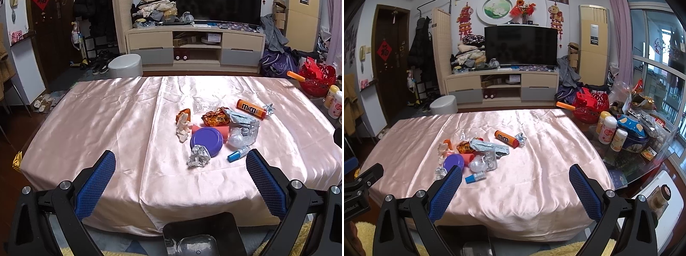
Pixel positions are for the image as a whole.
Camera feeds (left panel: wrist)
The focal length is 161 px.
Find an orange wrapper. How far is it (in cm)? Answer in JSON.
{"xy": [215, 118], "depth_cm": 39.8}
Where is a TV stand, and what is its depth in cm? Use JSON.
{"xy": [195, 47], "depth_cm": 172.6}
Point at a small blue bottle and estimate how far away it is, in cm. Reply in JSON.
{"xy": [238, 153], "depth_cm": 33.2}
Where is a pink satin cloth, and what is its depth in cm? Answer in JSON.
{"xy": [103, 120], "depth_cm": 45.2}
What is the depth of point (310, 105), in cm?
48.2
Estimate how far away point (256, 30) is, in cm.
146.4
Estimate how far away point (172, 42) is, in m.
1.584
